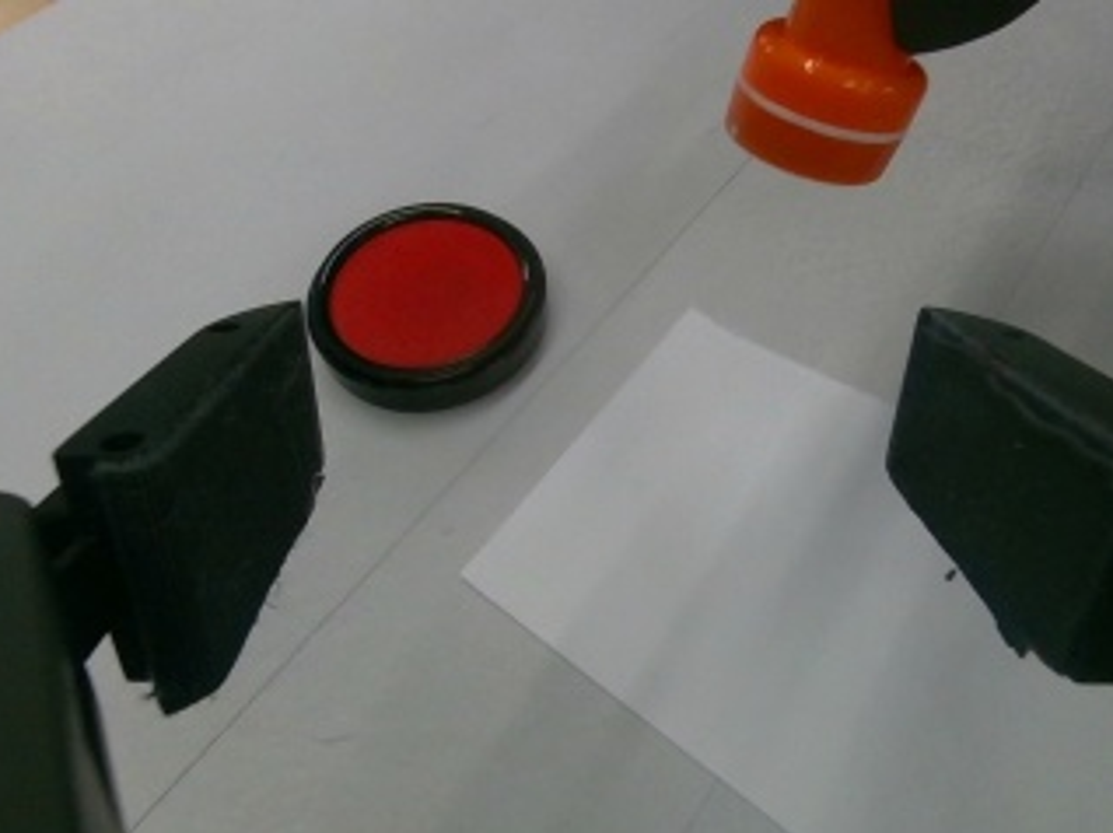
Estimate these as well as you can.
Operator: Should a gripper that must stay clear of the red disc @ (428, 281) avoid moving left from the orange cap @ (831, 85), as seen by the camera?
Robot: Yes
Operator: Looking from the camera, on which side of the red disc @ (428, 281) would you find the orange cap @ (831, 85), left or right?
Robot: Right
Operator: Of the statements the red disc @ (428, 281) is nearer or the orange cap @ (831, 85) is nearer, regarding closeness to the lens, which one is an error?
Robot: The red disc is nearer
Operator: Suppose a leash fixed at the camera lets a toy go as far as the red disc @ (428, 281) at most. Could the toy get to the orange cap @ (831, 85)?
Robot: Yes
